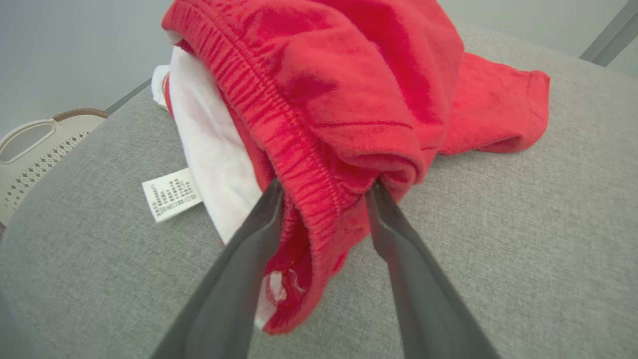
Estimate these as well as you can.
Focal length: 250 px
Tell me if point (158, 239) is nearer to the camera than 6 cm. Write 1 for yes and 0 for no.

0

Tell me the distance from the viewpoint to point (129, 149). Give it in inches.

6.3 in

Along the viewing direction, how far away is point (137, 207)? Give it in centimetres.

13.7 cm

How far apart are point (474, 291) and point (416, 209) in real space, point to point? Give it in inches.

1.9 in

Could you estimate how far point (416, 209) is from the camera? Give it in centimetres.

13.8 cm

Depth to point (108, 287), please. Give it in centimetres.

11.8 cm

